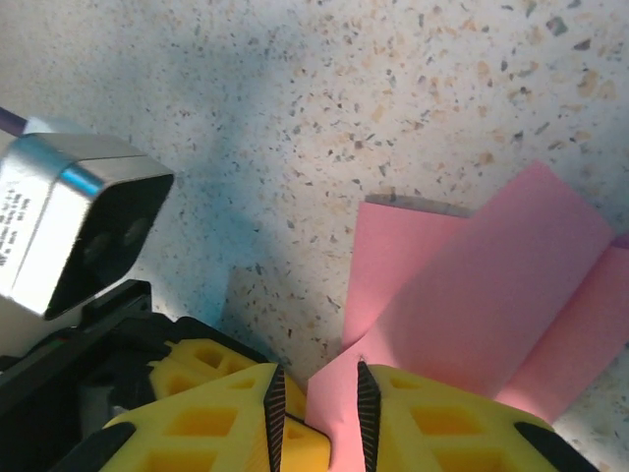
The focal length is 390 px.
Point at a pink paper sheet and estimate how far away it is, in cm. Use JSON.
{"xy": [468, 315], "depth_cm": 10.2}
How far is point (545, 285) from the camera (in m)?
0.09
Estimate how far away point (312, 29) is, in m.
0.14
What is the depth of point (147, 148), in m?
0.22
